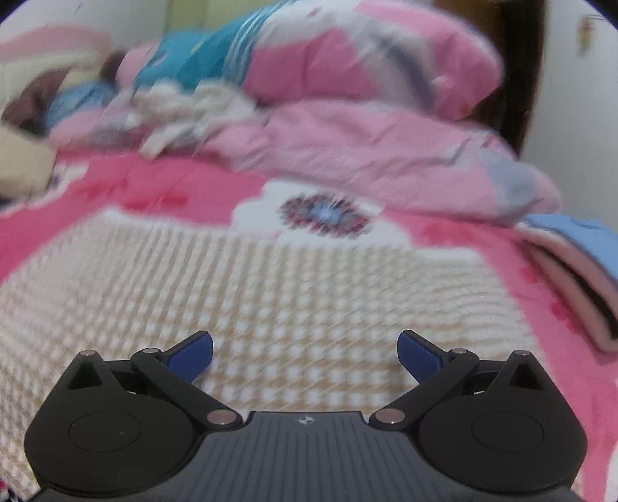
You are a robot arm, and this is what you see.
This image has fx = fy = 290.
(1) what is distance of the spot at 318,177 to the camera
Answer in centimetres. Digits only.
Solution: 47.5
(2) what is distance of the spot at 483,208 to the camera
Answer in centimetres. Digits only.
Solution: 45.8
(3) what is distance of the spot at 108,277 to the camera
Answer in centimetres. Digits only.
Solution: 18.4
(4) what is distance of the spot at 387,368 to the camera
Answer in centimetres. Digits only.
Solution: 15.2
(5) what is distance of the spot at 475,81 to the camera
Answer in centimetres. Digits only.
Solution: 53.0
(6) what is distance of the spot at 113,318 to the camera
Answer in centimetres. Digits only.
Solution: 15.5
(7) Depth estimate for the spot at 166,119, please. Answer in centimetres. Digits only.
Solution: 54.4
